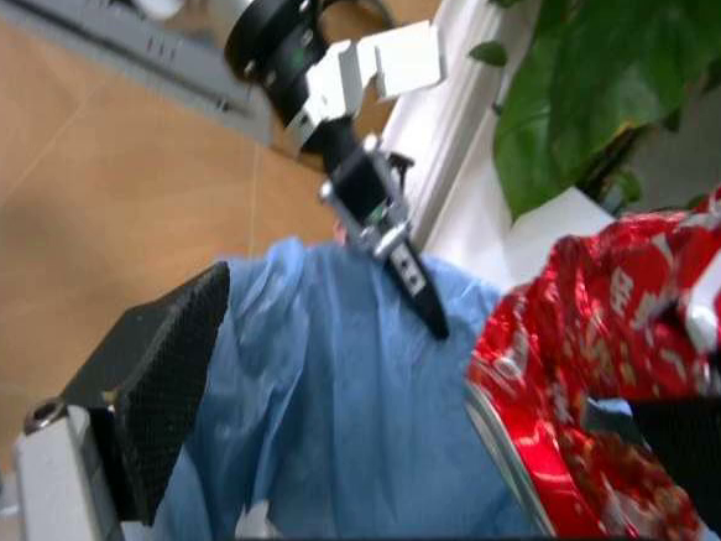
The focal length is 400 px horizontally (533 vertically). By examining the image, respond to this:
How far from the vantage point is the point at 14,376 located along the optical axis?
1.558ft

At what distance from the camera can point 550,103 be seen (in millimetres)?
551

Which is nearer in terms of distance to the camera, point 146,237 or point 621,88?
point 621,88

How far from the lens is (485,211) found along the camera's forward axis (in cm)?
70.0

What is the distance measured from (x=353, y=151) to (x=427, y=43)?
0.222 ft

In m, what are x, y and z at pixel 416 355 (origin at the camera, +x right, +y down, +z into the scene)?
(0.040, 0.045, 0.284)

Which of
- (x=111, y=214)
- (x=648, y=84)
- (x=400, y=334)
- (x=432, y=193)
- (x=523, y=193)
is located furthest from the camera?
(x=432, y=193)

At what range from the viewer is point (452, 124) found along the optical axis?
0.980 m

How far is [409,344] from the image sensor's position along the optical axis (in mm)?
283

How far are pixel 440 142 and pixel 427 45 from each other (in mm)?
782

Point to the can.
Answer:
[610, 365]

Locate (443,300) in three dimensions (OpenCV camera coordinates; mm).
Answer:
(62, 16, 296)

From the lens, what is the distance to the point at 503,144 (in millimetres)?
575

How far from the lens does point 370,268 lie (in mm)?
280

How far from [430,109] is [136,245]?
0.715m

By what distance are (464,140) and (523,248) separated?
15.87 inches

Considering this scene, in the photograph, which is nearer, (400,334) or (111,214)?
(400,334)

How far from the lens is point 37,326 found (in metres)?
0.522
